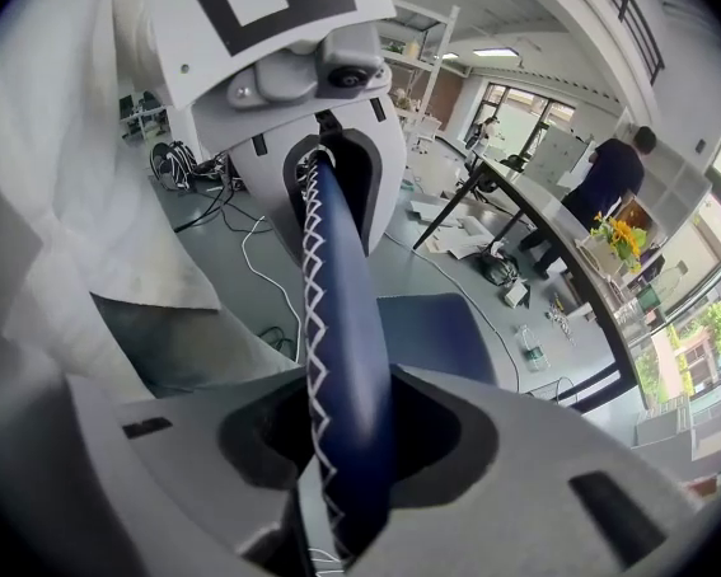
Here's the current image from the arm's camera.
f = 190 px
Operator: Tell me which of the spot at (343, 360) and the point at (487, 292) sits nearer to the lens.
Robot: The spot at (343, 360)
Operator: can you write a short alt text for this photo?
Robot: a gripper holds a blue padded object with white zigzag stitching in a cluttered, bright workspace.
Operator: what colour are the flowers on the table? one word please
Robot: yellow
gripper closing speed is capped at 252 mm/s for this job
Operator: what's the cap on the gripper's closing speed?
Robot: the closing speed is capped at 252 mm/s.
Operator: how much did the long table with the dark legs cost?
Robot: can't tell from the photo
